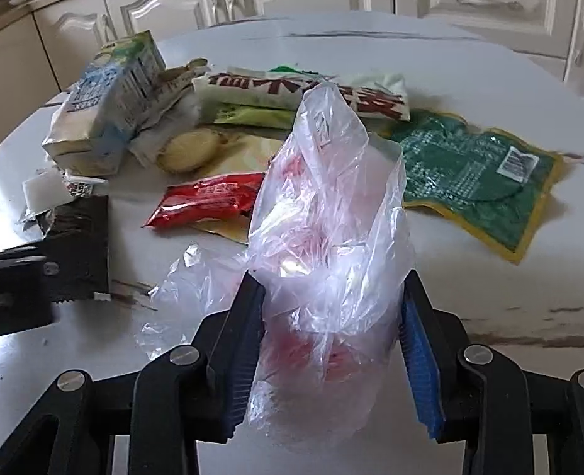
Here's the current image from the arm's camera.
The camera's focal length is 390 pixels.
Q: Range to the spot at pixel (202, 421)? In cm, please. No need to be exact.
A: 7 centimeters
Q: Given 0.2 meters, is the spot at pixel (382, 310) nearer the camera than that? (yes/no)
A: yes
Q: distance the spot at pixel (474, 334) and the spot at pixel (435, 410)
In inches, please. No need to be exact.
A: 3 inches
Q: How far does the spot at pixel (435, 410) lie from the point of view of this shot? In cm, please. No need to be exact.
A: 7 centimeters
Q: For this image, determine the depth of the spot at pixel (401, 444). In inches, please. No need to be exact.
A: 5 inches
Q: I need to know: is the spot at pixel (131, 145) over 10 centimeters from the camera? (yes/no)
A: yes
